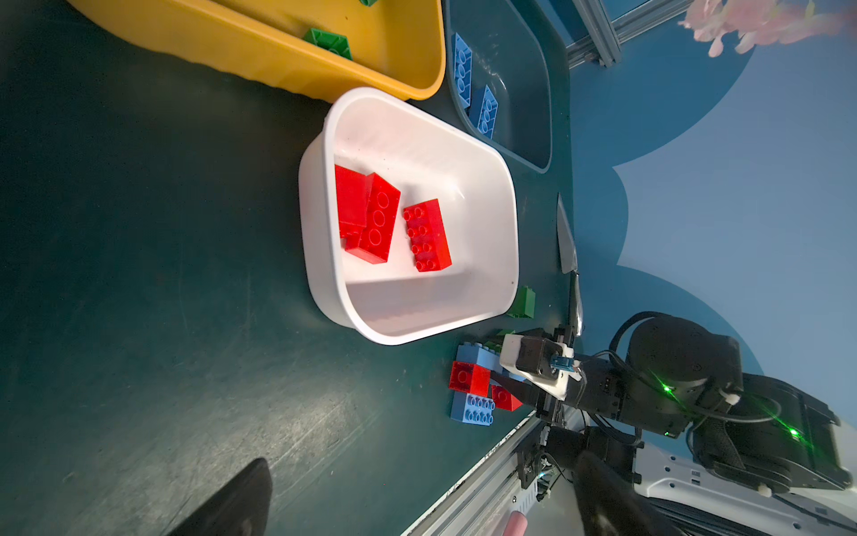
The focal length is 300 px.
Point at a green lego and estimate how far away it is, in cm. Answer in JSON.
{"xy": [337, 41], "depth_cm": 22.5}
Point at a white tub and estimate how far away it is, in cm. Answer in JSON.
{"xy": [397, 304], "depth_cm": 29.6}
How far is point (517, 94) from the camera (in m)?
0.446
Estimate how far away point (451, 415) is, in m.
0.361
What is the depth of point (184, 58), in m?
0.173
